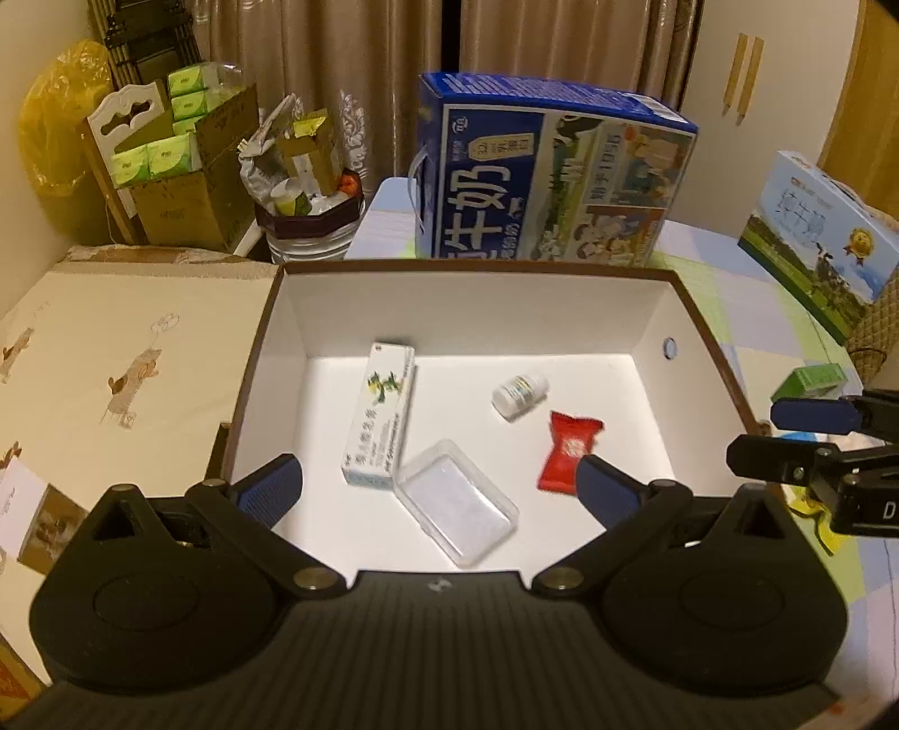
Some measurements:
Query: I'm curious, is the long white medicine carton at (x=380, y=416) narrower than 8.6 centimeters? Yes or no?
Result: Yes
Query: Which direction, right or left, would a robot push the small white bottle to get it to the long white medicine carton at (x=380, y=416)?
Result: Left
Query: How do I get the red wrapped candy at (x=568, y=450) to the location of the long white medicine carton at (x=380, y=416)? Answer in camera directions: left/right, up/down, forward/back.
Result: Left 15 centimeters, up 3 centimeters, forward 1 centimeter
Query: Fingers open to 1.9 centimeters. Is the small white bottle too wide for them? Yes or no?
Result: Yes
